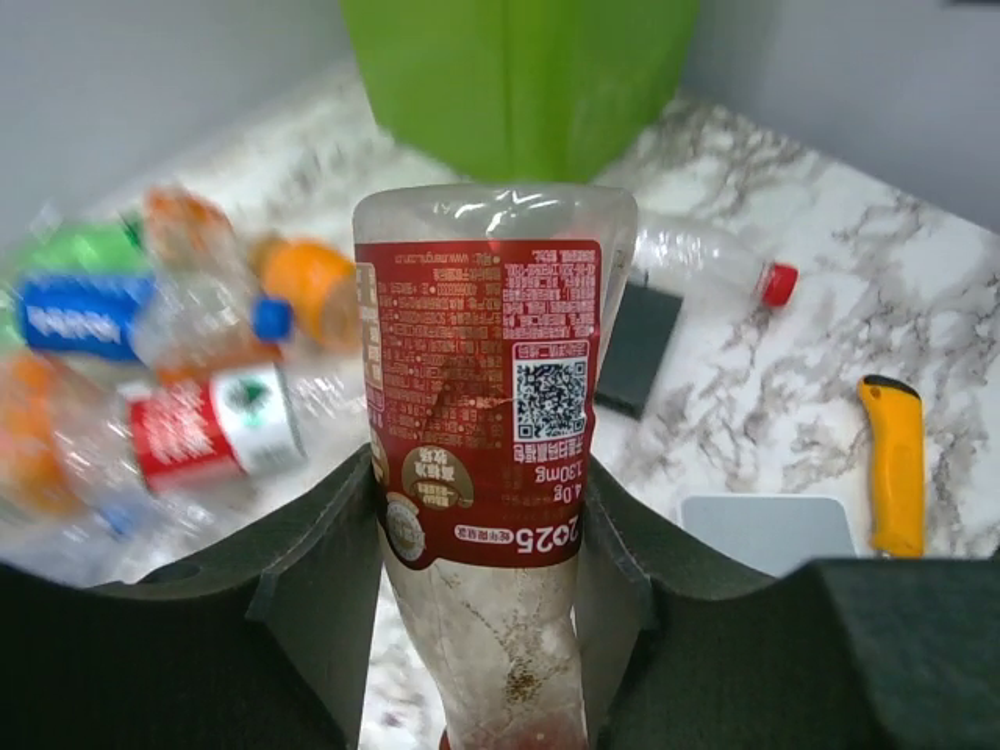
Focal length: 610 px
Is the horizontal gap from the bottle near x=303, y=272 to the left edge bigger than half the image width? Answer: no
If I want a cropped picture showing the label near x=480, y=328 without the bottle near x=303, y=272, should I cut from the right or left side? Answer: left
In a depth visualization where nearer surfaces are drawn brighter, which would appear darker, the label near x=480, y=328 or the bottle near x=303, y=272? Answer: the bottle
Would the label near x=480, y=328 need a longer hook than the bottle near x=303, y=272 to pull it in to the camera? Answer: no
